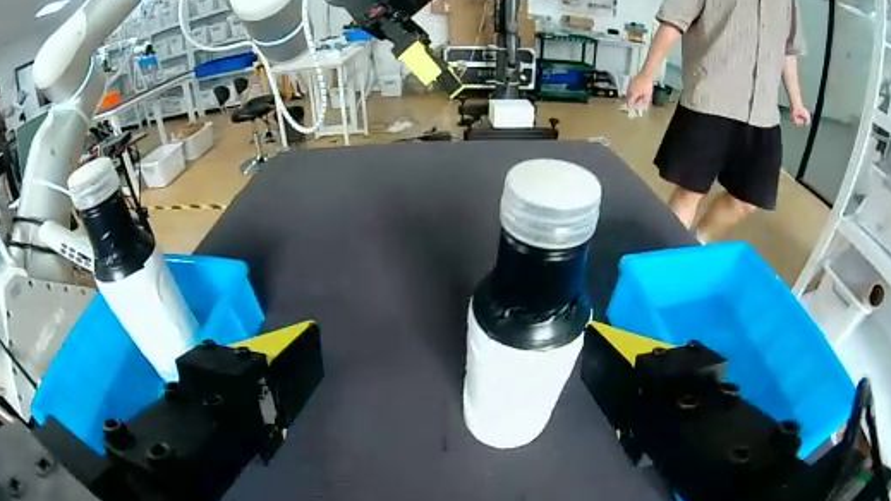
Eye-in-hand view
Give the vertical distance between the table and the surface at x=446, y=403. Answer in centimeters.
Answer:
0.0
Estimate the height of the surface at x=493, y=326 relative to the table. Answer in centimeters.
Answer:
13.2
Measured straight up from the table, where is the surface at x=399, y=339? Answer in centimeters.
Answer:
0.0
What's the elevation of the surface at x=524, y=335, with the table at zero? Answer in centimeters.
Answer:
13.3
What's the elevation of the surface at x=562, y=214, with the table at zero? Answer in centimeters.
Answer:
19.3
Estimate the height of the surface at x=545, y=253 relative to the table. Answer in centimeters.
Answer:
17.6
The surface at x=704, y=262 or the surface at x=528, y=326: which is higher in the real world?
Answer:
surface at x=528, y=326
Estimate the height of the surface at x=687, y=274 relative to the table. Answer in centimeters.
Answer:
4.7
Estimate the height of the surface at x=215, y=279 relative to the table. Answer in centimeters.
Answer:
5.9
